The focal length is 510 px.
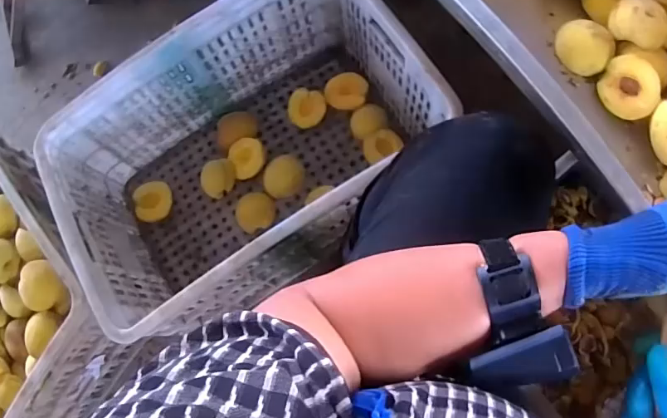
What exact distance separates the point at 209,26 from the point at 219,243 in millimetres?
375

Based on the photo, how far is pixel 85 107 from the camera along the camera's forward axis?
69.1 cm

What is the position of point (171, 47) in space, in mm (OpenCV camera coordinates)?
(-240, -239, 698)

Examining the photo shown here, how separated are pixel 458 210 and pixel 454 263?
12.1 cm

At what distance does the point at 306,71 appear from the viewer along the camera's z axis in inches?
37.41

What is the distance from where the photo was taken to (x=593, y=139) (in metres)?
0.40

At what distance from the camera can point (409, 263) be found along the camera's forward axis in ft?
1.07

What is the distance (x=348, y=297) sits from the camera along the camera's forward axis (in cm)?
32.5

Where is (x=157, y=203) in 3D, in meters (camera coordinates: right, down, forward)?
(-0.314, -0.017, 0.875)

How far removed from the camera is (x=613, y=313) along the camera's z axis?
0.72 meters

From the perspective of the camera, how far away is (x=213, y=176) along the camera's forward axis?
0.88m

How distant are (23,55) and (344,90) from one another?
83.8cm

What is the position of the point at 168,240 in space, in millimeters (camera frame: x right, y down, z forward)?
(-300, 49, 892)

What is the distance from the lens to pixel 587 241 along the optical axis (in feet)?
1.00

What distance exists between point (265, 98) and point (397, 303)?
69.8 cm

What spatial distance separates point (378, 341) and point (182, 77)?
603mm

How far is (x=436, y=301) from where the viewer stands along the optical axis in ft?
1.04

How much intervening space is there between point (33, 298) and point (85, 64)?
2.012ft
